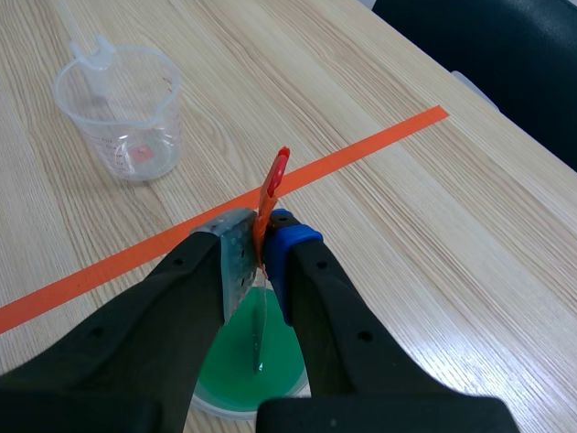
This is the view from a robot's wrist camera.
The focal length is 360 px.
Question: Which is further into the scene, the spot at (387,276) or the spot at (304,322)?
Answer: The spot at (387,276), I'd say.

Question: Which is further into the scene, the spot at (356,243) or the spot at (405,152)?
Answer: The spot at (405,152), I'd say.

Question: Which is further into the scene, the spot at (151,371) or the spot at (197,211)?
Answer: The spot at (197,211), I'd say.

Question: How far is the spot at (25,248) from me, looking through this camera?
Answer: About 292 mm.

Question: How far is the spot at (304,322) away from the spot at (25,248)?
Answer: That's roughly 297 mm.

